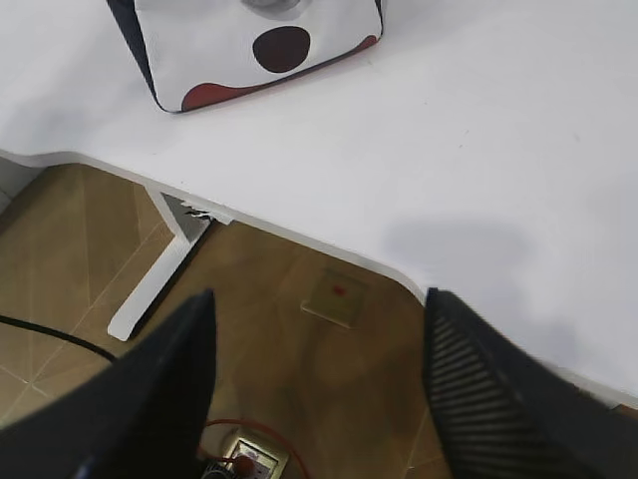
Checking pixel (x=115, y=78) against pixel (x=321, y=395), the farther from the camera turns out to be pixel (x=321, y=395).
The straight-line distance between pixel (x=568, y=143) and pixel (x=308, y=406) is 883 mm.
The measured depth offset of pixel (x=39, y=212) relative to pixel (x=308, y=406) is 428 mm.
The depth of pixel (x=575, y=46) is 470 mm.
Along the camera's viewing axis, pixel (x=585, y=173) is 386 mm out.
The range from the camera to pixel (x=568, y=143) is 404 mm.
